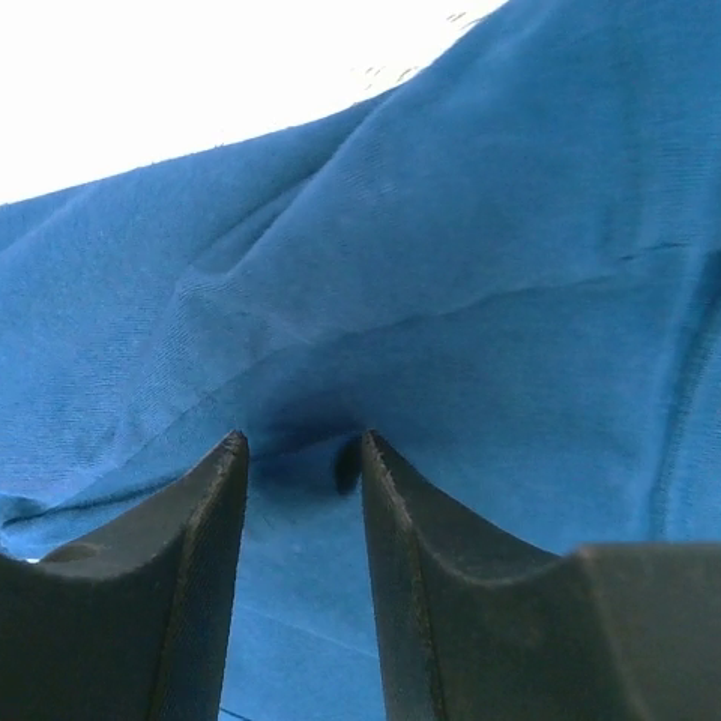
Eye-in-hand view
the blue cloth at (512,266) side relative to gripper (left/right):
right
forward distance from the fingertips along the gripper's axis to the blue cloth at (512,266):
12 millimeters
